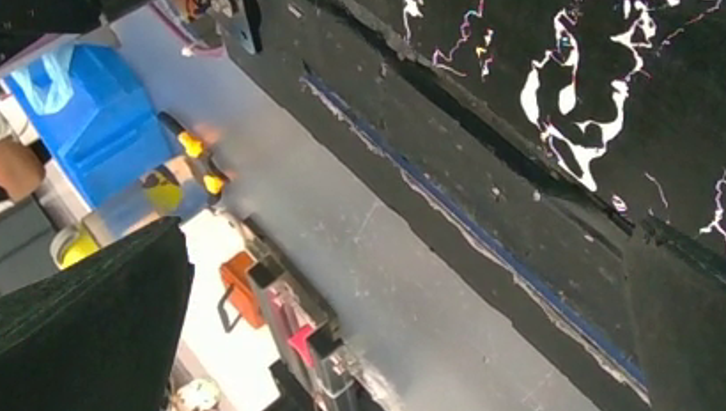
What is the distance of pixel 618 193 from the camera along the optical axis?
260 mm

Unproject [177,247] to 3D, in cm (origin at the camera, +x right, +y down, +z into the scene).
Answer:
(-3.3, 0.7, 14.3)

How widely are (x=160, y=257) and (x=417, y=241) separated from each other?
1.052 ft

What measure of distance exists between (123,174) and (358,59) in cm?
59.7

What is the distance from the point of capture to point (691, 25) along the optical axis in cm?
18.9

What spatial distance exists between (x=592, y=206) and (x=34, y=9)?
320 millimetres

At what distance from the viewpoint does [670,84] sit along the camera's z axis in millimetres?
207

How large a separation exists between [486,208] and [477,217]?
0.013 metres

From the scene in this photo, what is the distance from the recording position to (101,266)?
11.5 cm

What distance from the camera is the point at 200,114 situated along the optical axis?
717 mm

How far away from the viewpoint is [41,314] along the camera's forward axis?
0.319ft

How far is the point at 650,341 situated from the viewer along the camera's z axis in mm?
130

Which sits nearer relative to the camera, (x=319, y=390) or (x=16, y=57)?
(x=16, y=57)

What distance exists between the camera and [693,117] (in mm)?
208

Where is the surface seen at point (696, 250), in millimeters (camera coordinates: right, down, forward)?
(52, 7, 118)

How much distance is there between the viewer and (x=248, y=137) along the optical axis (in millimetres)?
621

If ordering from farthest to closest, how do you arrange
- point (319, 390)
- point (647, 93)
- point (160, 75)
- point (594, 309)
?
point (319, 390) → point (160, 75) → point (594, 309) → point (647, 93)

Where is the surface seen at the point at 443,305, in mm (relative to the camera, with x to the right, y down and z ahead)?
(51, 61, 482)

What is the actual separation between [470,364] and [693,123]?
32.6cm

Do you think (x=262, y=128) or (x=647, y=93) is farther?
(x=262, y=128)

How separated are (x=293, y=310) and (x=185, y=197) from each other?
0.581 ft

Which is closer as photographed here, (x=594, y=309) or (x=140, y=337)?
(x=140, y=337)

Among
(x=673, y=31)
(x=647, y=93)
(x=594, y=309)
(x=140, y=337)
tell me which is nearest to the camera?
(x=140, y=337)
